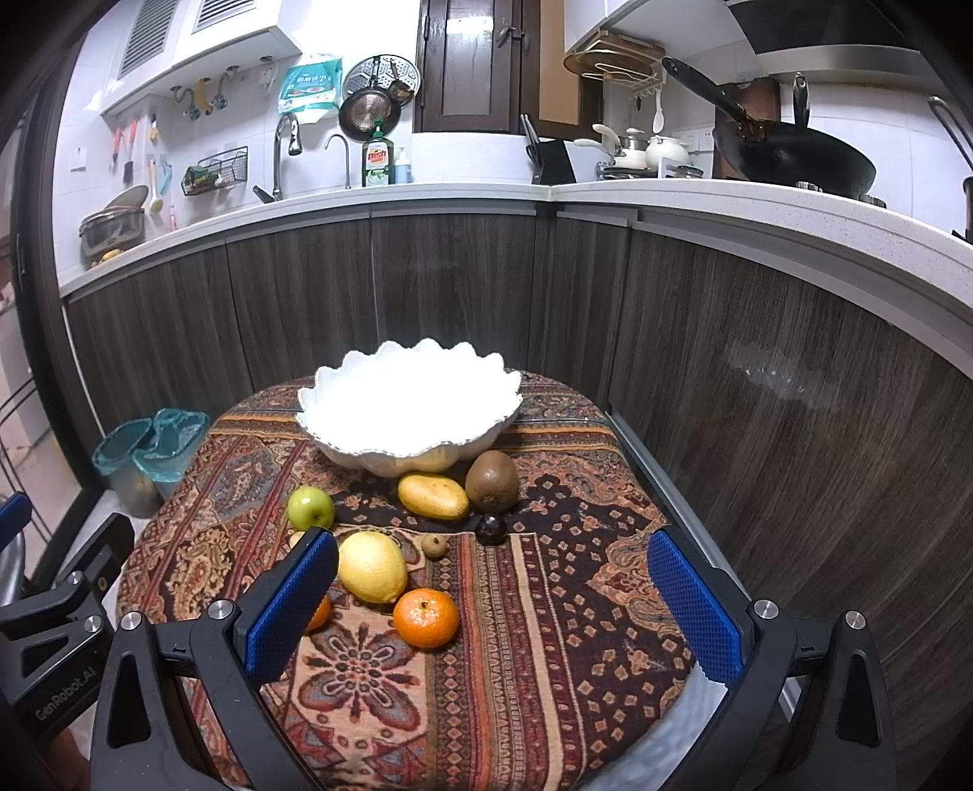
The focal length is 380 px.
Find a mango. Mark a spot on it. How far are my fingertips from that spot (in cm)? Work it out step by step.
Where the fingertips would meet: pixel (496, 521), depth ≈ 12.9 cm
Mango: pixel (427, 495), depth ≈ 34.9 cm
Ahead = object depth − fingertip depth = 34.9 − 12.9 = 22.0 cm
Right of the fingertips ≈ -6.4 cm
Down from the fingertips ≈ 3.7 cm
Total distance = √(ahead² + right² + down²) = √(22.0² + (-6.4)² + 3.7²) = 23.2 cm
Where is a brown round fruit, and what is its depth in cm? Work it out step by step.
Location: (491, 482)
Edges: (465, 481), (519, 481)
Apparent size = 519 − 465 = 54 px
True size ≈ 5.1 cm
Distance from the camera = focal length × true size / apparent size = 380 × 5.1 / 54 = 35.9 cm
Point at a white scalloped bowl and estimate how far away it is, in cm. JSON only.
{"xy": [396, 410], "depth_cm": 52.3}
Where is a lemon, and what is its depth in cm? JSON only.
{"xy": [373, 572], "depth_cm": 25.5}
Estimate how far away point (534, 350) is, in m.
1.024
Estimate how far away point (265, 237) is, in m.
0.732
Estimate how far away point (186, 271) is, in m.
0.714
